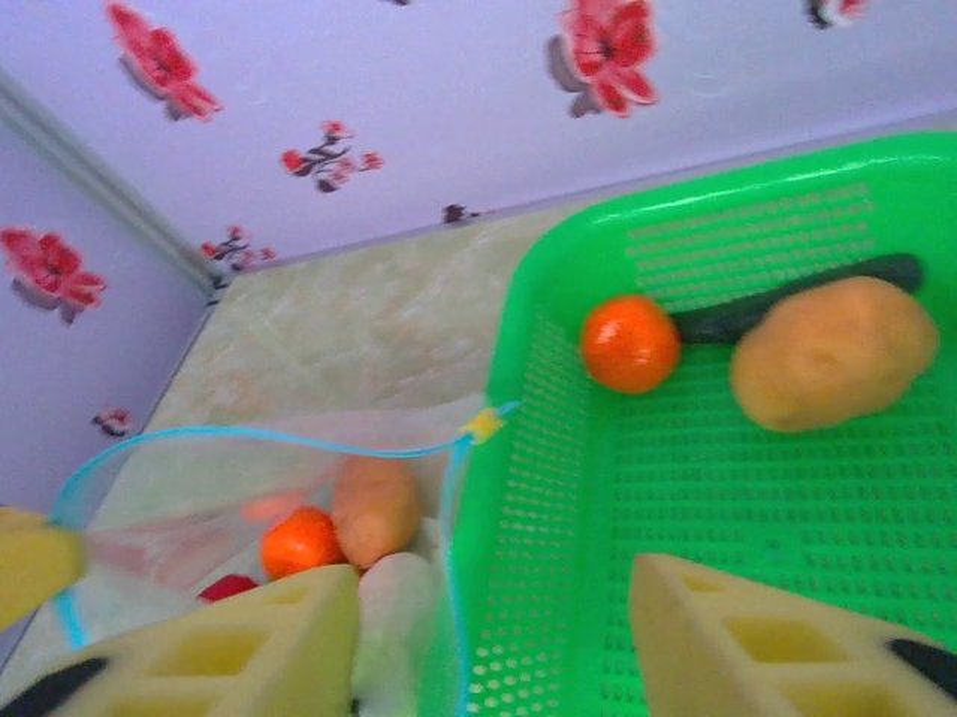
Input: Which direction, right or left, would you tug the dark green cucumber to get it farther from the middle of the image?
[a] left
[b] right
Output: b
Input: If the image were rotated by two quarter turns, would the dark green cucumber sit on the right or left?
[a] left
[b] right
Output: a
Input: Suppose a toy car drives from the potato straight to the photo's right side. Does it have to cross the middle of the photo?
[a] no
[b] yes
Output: a
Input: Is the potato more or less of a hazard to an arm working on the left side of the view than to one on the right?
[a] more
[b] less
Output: b
